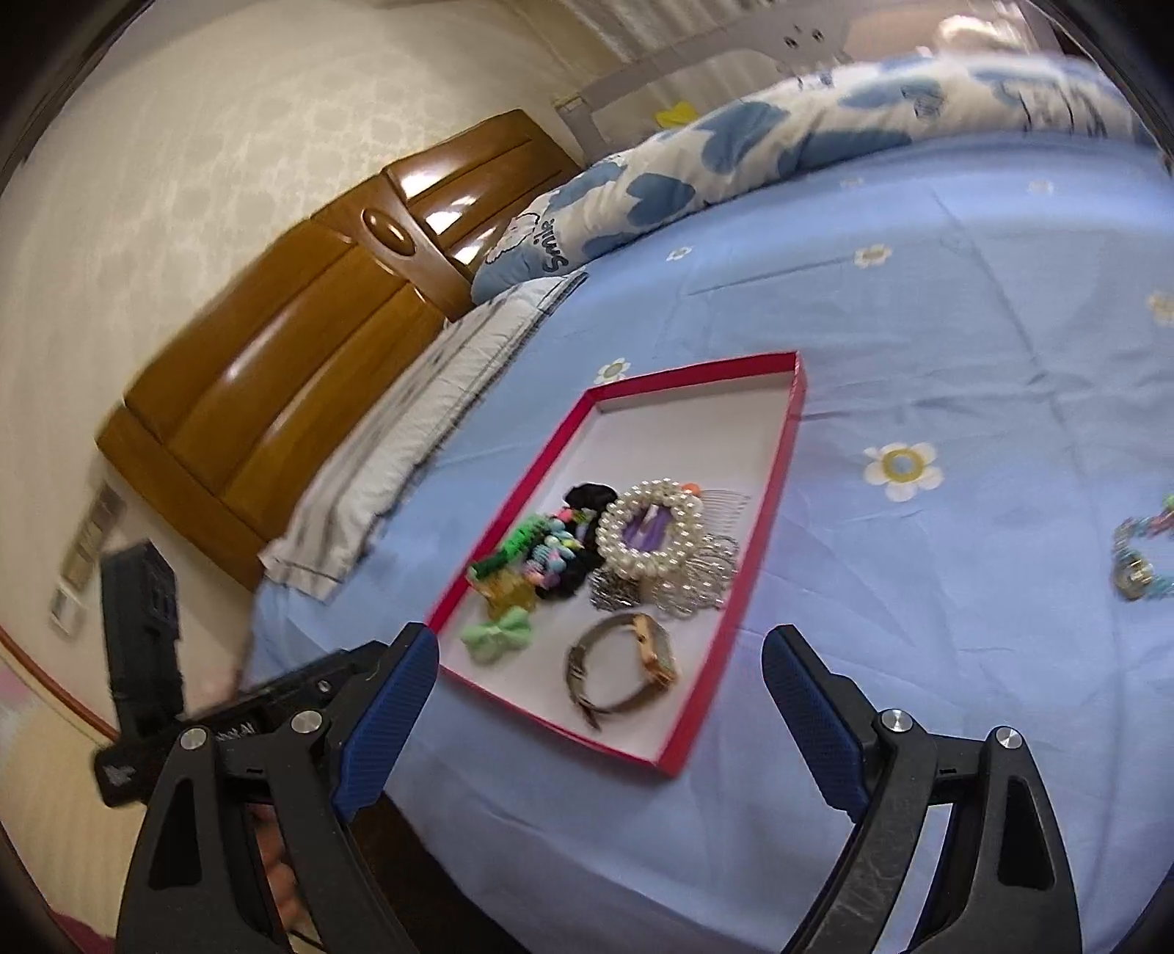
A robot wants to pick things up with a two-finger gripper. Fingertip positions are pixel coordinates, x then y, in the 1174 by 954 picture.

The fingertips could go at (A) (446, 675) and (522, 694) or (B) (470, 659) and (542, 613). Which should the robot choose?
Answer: B

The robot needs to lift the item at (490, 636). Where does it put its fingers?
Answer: [[470, 659], [543, 615]]

